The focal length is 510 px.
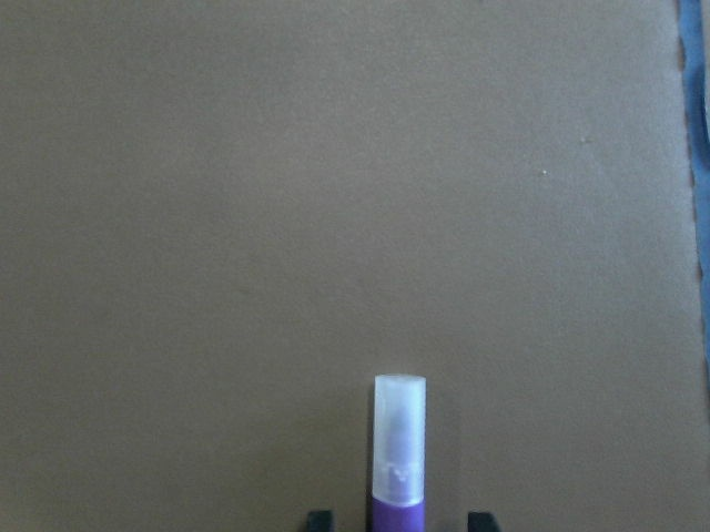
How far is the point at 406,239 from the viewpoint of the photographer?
0.170 m

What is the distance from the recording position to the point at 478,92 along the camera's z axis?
0.178m

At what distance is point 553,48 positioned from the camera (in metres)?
0.183

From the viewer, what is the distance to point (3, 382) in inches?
5.87

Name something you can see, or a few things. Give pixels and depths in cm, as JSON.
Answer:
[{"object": "pen", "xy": [398, 504], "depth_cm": 15.3}]

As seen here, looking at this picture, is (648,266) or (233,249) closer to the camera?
(233,249)

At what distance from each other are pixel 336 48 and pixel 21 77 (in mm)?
98

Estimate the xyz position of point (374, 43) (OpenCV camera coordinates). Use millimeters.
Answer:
(6, -75, 173)

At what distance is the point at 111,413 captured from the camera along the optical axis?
153 mm

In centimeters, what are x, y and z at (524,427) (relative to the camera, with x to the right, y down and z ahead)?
(5.6, 5.5, 17.2)

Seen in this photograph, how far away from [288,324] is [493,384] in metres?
0.071

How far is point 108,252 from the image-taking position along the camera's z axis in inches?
6.14

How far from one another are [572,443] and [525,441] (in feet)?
0.057

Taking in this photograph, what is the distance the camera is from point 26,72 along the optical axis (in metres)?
0.156

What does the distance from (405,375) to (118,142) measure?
11.6cm

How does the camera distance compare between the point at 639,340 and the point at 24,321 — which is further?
the point at 639,340

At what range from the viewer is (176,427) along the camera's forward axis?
6.12 inches
